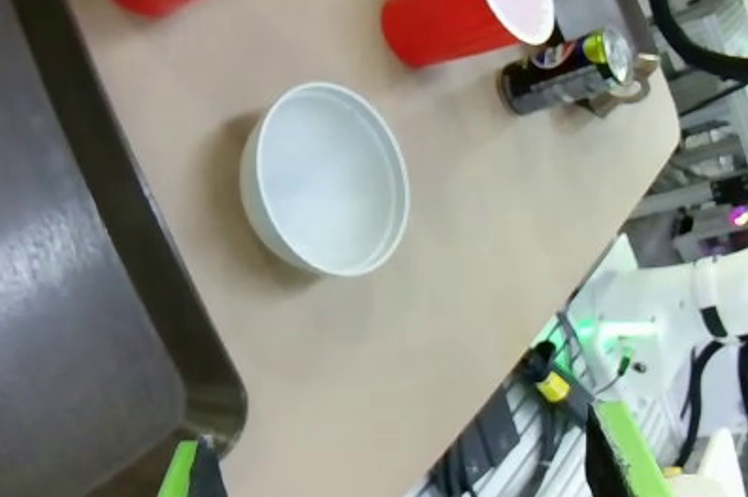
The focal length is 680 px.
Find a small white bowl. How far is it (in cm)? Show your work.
Pixel: (325, 192)
Endpoints: (325, 83), (325, 273)
Size in pixels = 273 - 83 = 190 px
Physical size ~ 11.7 cm
Depth = focal length * physical size / size in pixels = 680 * 11.7 / 190 = 41.9 cm
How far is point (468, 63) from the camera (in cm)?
60.2
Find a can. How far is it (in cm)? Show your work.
Pixel: (581, 70)
Endpoints: (557, 44), (574, 102)
Size in pixels = sqrt((574 - 557)**2 + (102 - 44)**2) = 60 px
Physical size ~ 5.3 cm
Depth = focal length * physical size / size in pixels = 680 * 5.3 / 60 = 60.1 cm
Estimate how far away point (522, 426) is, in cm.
89.3
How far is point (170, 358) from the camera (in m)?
0.362
